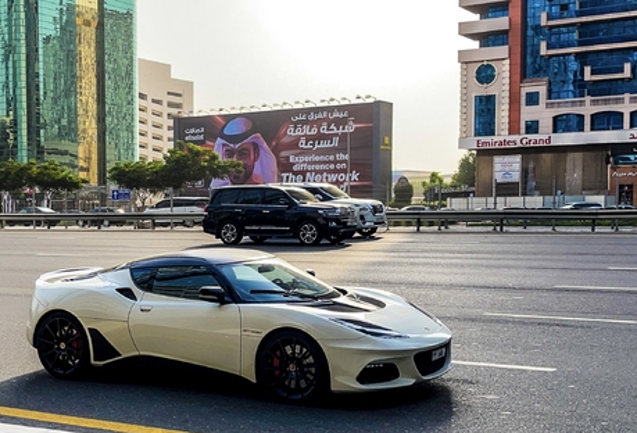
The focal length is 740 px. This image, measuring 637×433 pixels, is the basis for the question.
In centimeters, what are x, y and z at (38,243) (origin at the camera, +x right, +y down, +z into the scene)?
(-950, 92, 2448)

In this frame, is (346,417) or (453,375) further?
(453,375)

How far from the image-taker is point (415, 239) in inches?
955

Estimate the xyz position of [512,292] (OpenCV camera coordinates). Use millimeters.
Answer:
(3099, 1210, 12022)

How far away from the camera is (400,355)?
581cm

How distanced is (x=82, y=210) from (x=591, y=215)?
4097cm

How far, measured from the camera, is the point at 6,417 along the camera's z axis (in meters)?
5.61

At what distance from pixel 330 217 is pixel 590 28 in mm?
62324

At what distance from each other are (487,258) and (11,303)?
418 inches

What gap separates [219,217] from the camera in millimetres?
21954

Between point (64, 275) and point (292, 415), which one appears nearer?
point (292, 415)

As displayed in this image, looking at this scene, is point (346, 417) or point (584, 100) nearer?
point (346, 417)

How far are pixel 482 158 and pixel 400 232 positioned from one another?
52.0 metres

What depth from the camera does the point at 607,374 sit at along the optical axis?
6.96 m

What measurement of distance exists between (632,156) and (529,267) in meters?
62.4

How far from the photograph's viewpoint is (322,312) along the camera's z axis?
19.6 ft

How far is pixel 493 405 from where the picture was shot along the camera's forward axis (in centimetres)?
600

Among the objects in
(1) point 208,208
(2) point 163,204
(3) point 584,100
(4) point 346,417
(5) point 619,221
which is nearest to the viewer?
(4) point 346,417

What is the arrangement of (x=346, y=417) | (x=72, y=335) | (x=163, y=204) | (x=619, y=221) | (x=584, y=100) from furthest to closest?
1. (x=584, y=100)
2. (x=163, y=204)
3. (x=619, y=221)
4. (x=72, y=335)
5. (x=346, y=417)

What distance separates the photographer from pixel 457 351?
25.8 ft

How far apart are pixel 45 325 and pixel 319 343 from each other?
2.82 metres

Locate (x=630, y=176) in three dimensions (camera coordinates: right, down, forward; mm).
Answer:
(29105, -3698, 70845)

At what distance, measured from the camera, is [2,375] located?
693 centimetres
